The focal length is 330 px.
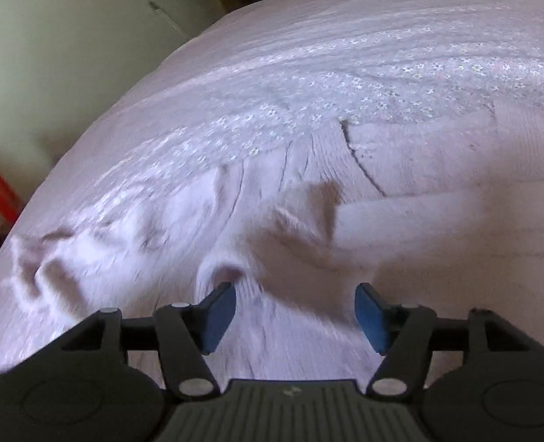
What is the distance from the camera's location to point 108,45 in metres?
1.754

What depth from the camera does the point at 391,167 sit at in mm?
237

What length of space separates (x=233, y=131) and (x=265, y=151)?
7.9cm

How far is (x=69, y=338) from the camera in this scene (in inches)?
2.78

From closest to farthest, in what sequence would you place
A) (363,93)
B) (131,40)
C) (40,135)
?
1. (363,93)
2. (40,135)
3. (131,40)

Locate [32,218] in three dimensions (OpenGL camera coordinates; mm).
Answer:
(-524, 4, -580)

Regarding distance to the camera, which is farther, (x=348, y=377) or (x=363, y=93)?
(x=363, y=93)

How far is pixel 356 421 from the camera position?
47mm

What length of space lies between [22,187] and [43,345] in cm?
157.6

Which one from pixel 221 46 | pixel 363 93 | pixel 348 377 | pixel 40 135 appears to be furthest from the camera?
pixel 40 135

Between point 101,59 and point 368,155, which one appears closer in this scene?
point 368,155

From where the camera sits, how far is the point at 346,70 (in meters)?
0.378

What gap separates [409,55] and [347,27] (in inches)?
8.23

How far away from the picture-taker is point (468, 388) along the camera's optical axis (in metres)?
0.049

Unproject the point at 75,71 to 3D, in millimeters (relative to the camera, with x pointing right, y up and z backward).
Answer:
(-1208, 893, -1591)

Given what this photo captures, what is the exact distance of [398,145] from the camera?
0.817 ft

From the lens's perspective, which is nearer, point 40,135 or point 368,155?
point 368,155

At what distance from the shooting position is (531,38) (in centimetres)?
27.5

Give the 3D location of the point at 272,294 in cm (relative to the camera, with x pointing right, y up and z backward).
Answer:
(0.0, -4.7, -20.8)

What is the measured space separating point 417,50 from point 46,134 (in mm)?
1857

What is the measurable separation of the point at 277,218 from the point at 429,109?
0.559ft

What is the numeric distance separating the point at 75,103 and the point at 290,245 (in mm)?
1956

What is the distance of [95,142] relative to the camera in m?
0.675
